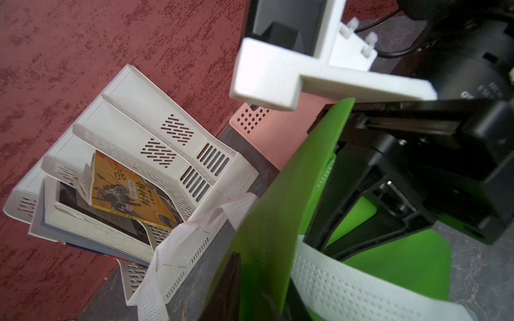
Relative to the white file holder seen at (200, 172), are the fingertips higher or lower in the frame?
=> The fingertips are lower in the frame.
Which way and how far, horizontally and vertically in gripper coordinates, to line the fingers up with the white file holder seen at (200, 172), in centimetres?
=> Shift 14.8 cm to the left and 16.5 cm down.
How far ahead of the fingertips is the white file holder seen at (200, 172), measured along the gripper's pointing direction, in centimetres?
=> 36.5 cm along the approach axis.
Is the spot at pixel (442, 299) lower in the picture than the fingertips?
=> Yes.
